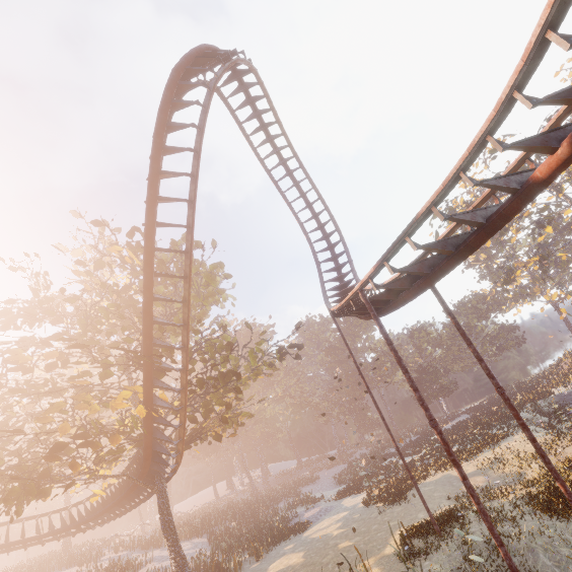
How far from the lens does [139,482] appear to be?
50.4ft

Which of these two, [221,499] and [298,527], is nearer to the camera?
[298,527]

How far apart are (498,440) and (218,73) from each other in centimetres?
2949

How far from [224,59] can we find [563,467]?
26.1 meters

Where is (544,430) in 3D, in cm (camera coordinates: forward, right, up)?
(2272, 1907, -1067)

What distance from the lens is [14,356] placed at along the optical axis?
12404 mm

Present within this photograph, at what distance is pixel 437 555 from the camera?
468 inches

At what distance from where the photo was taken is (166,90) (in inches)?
473

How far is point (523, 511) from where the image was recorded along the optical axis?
1226cm

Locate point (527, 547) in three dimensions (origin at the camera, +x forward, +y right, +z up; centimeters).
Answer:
(1048, 831, -896)

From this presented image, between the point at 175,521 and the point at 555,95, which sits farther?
the point at 175,521

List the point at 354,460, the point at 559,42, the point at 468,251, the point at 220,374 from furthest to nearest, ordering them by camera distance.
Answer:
the point at 354,460 → the point at 220,374 → the point at 468,251 → the point at 559,42

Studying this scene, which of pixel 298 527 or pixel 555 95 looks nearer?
pixel 555 95

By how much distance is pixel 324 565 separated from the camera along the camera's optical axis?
16.2m

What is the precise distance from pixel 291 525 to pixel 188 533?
1756cm

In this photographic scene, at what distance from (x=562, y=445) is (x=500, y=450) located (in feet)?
13.8

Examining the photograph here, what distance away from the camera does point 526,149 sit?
5153mm

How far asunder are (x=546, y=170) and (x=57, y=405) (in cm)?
1555

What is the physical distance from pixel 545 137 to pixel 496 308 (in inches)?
2477

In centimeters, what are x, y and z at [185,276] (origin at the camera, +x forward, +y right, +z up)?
(1198, -363, 33)

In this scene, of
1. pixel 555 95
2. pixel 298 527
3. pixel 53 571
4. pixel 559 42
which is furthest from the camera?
pixel 53 571

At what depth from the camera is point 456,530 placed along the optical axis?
9.12 metres

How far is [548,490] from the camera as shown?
12829mm
